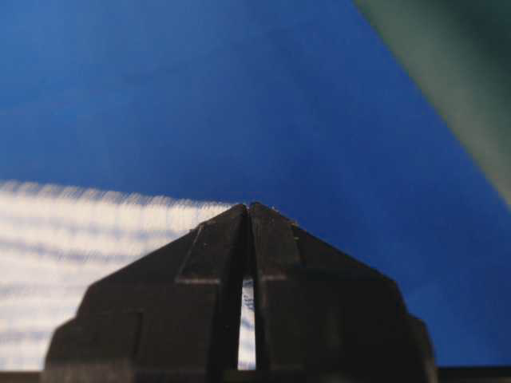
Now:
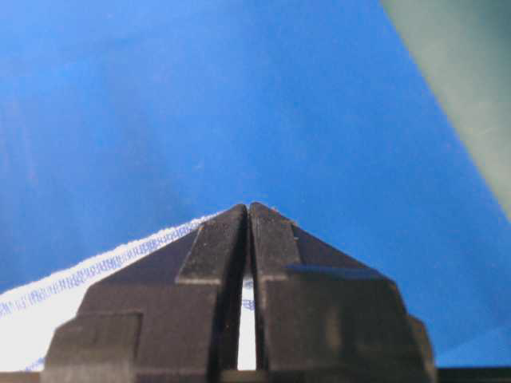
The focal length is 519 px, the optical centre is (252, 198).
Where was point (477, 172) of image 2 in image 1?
[453, 144]
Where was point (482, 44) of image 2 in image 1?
[450, 51]
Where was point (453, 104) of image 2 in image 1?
[431, 96]
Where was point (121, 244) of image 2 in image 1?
[173, 207]
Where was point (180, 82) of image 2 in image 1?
[214, 93]
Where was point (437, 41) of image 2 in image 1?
[415, 52]
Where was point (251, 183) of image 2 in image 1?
[272, 160]
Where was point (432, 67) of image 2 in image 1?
[412, 71]
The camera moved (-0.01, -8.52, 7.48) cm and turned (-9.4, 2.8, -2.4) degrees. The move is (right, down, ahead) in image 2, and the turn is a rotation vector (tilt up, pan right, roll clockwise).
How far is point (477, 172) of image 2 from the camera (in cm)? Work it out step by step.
Match in image 1: (453, 144)
Lens distortion: small
With the camera's turn undone = (453, 144) rotated by (9.4, -2.8, 2.4) degrees = (434, 66)
Parallax in y = 66 - 172 = -106 px
Pixels from centre = 66 - 198 = -132 px
Depth = (focal length × move down - pixels from centre × move ahead) / parallax = (519 × (-8.52) - (-132) × 7.48) / (-106) = (-4421.88 - (-987.36)) / (-106) = -3434.52 / (-106) = 32.4 cm
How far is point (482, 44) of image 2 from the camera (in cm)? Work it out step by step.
Match in image 1: (450, 51)
Lens distortion: small
With the camera's turn undone = (450, 51) rotated by (9.4, -2.8, 2.4) degrees = (441, -34)
Parallax in y = -34 - 44 = -78 px
Pixels from centre = -34 - 198 = -232 px
Depth = (focal length × move down - pixels from centre × move ahead) / parallax = (519 × (-8.52) - (-232) × 7.48) / (-78) = (-4421.88 - (-1735.36)) / (-78) = -2686.52 / (-78) = 34.4 cm
